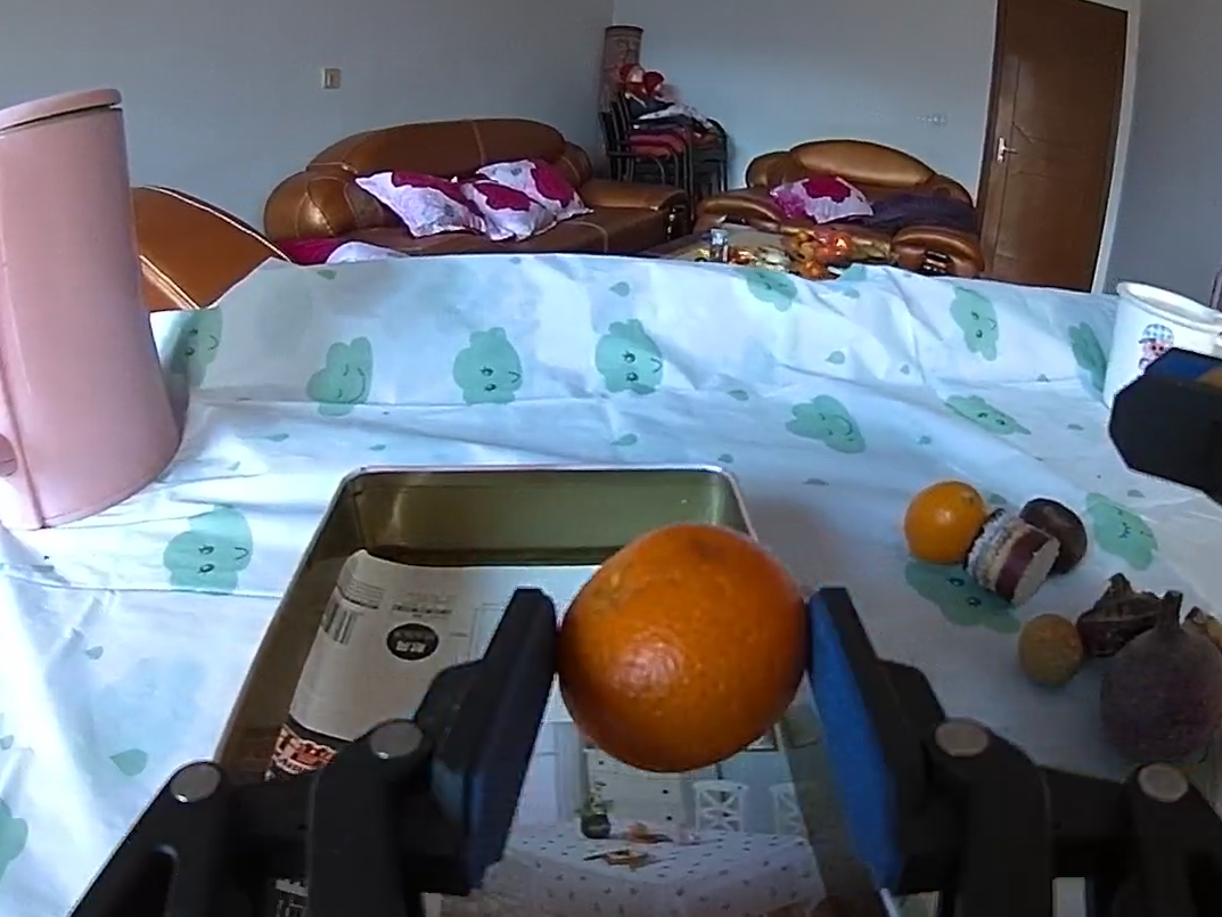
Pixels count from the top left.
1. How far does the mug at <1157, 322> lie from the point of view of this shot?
425 mm
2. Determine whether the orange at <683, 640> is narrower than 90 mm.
yes
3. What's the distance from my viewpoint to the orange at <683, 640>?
103 mm
